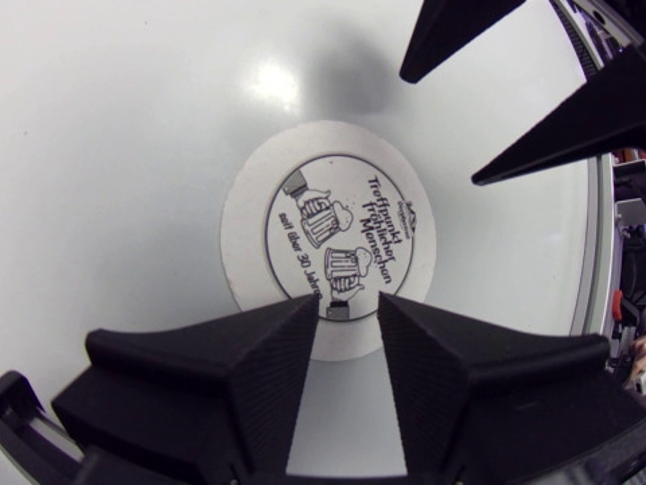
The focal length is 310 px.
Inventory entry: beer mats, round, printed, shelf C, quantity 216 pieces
camera to point column 502, row 275 distance pls
I need it in meters.
about 0.177 m
What's the spatial distance between the coaster at pixel column 326, row 231 and point column 285, row 231? I need it in meters.
about 0.017 m
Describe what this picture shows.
A round white coaster printed with two hands holding beer mugs and German text lies on a pale, shiny surface, with black gripper fingers at the bottom and two more black pointed fingers at the upper right.
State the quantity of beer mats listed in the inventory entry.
The entry lists 216 pieces.
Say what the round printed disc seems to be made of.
Cardboard or thick paper
From the viewpoint of this shot, is the coaster at pixel column 326, row 231 under 0.075 m away? (yes/no)
no
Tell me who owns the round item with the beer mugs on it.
I can't tell from the photo who owns it.
